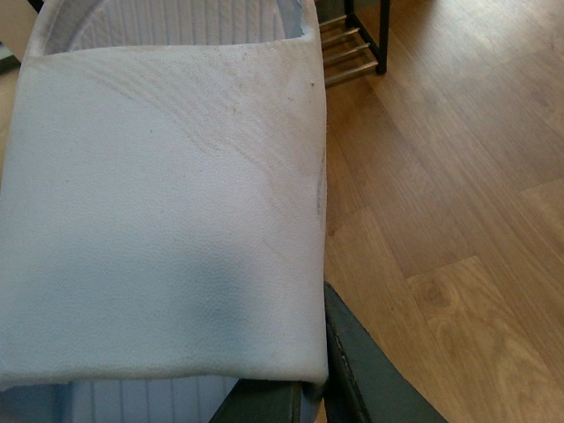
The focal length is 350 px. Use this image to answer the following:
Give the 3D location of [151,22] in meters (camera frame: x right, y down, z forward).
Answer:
(-0.038, -0.057, 0.102)

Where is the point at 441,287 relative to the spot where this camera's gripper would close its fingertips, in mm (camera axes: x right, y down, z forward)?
(220, 81, 402)

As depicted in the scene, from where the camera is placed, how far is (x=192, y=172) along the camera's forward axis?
7.0 centimetres

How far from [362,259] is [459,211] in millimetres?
172

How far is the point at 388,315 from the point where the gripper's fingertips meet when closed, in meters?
0.44

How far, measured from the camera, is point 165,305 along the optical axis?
6.3 cm

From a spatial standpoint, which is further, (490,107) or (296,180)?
(490,107)

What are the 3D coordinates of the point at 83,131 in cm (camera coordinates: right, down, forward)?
(-4.2, -1.8, 7.4)

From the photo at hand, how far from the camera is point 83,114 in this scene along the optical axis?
0.248 feet

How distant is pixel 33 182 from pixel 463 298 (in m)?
0.53

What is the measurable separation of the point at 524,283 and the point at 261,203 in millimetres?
539

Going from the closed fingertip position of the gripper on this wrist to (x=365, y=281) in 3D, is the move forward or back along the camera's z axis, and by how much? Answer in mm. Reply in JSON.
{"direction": "forward", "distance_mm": 434}

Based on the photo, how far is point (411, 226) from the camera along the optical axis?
559 millimetres

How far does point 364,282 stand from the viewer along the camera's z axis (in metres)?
0.53

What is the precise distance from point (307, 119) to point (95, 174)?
0.153 ft

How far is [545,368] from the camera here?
0.42 metres

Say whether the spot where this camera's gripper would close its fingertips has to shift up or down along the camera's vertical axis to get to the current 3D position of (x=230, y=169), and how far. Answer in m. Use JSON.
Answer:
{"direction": "up", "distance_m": 0.032}

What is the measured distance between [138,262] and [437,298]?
1.669 feet

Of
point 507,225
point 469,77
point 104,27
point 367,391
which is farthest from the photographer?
point 469,77

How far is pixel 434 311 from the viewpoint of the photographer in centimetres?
49.0

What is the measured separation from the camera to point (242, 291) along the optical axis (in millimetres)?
66

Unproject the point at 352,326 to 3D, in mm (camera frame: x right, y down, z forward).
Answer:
(15, 24, 75)

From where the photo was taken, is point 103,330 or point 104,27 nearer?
point 103,330

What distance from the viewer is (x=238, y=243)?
2.64 inches

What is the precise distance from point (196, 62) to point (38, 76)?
38 millimetres

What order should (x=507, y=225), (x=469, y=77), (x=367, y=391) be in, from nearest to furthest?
1. (x=367, y=391)
2. (x=507, y=225)
3. (x=469, y=77)
